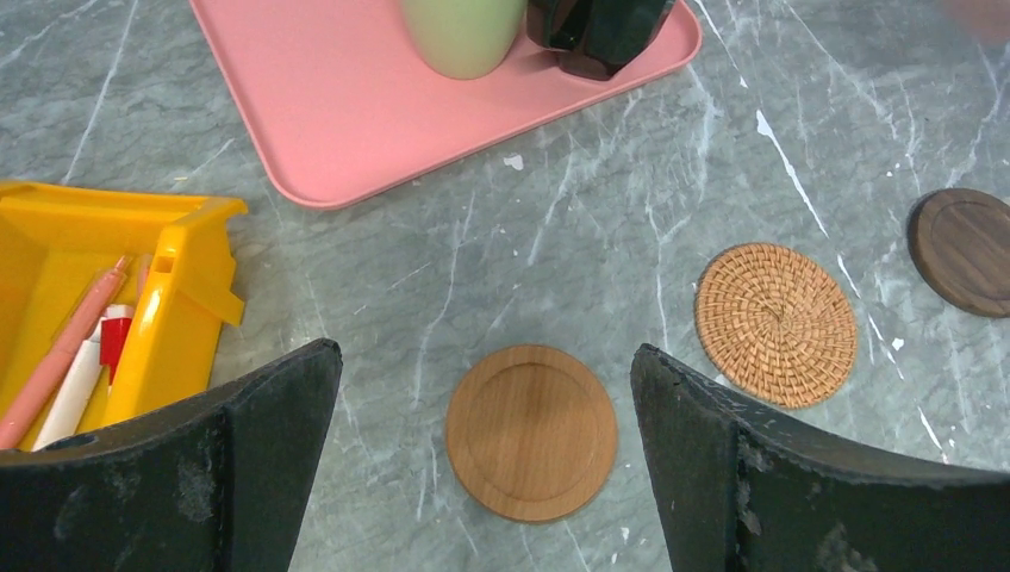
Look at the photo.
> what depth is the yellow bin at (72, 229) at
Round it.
0.26 m
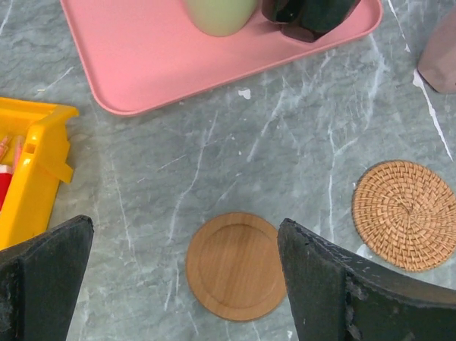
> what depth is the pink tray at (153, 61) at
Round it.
0.33 m
